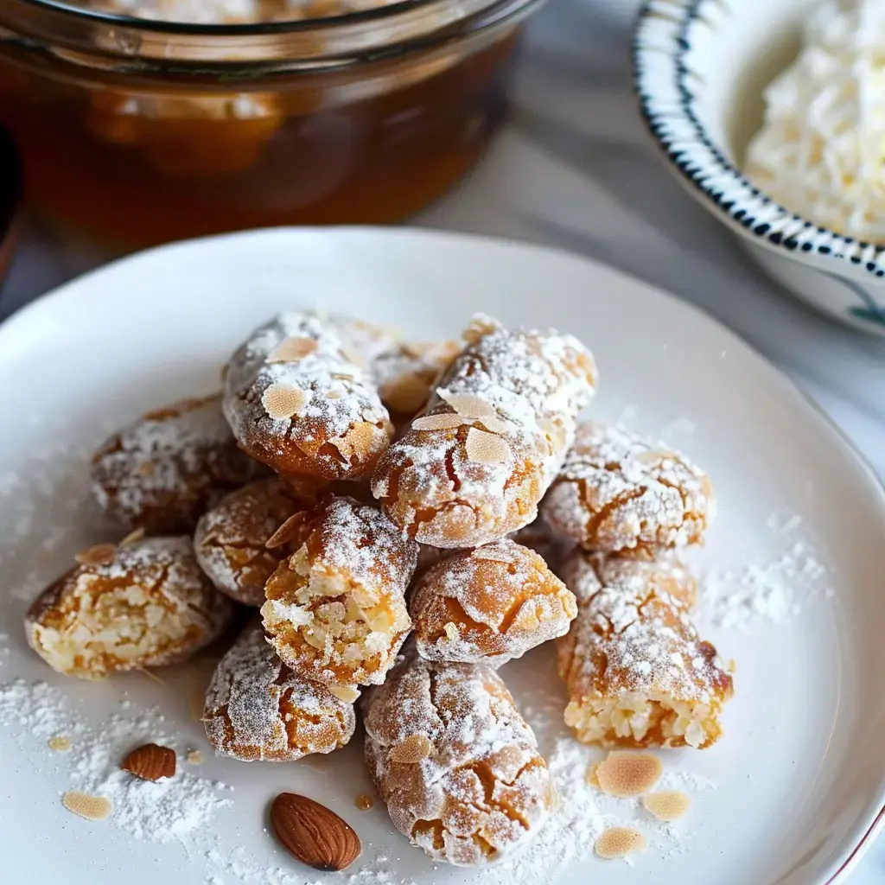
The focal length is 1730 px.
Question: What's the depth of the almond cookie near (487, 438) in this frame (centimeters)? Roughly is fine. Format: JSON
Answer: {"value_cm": 40}

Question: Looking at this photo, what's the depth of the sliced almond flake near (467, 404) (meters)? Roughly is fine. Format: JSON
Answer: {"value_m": 0.41}

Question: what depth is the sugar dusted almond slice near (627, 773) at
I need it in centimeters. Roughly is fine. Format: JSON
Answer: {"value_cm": 41}

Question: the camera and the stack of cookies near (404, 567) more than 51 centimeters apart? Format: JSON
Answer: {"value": false}

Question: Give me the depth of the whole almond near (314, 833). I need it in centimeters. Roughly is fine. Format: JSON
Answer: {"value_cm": 39}

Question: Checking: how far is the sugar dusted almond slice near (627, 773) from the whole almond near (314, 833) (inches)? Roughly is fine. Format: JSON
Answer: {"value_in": 3}

